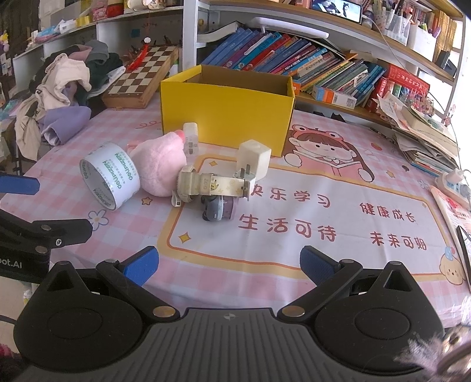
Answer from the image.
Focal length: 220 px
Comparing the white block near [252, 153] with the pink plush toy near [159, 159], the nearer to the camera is the pink plush toy.
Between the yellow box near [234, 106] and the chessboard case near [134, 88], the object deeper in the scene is the chessboard case.
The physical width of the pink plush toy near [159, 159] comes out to 6.5 cm.
